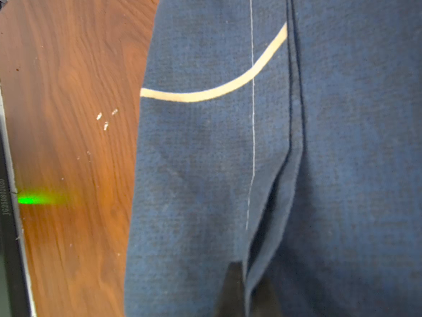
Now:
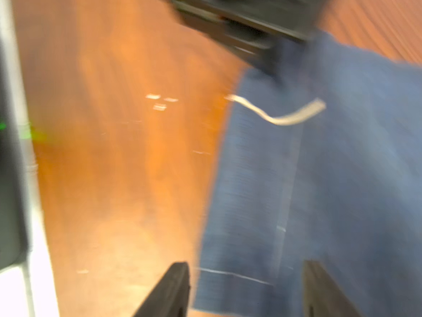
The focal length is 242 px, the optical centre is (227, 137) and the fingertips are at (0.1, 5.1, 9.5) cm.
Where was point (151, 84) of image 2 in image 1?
[95, 103]
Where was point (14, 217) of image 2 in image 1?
[7, 287]
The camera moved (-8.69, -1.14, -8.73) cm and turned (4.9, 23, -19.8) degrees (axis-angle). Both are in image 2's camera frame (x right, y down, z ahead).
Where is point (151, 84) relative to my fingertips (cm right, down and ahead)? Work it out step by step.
In image 1: (95, 103)
Lens distortion: small
Without the rotation = (95, 103) rotated by (-4.9, -23, 19.8) degrees = (-43, 36)
Parallax in x = -43 - 151 = -194 px
Pixels from centre = -43 - 227 = -270 px
Depth = (focal length * move right - pixels from centre * move ahead) / parallax = (242 * (-8.69) - (-270) * (-8.73)) / (-194) = (-2102.98 - 2357.1) / (-194) = -4460.08 / (-194) = 23.0 cm
Right of the camera: about -7.2 cm
Down from the camera: about -4.6 cm
From the fingertips = (right, down, depth) - fingertips = (-7.2, -4.6, 23.0) - (0.1, 5.1, 9.5) = (-7.3, -9.7, 13.5) cm
Would the fingertips close on that exact spot? no
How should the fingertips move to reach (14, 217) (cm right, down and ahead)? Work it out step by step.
In image 1: (7, 287)
Lens distortion: small
Without the rotation = (7, 287) rotated by (-4.9, -23, 19.8) degrees = (-451, 275)
Parallax in x = -451 - 14 = -465 px
Pixels from centre = -451 - 227 = -678 px
Depth = (focal length * move right - pixels from centre * move ahead) / parallax = (242 * (-8.69) - (-678) * (-8.73)) / (-465) = (-2102.98 - 5918.94) / (-465) = -8021.92 / (-465) = 17.3 cm
Right of the camera: about -15.3 cm
Down from the camera: about 5.4 cm
From the fingertips = (right, down, depth) - fingertips = (-15.3, 5.4, 17.3) - (0.1, 5.1, 9.5) = (-15.4, 0.3, 7.8) cm
Would the fingertips close on that exact spot? no
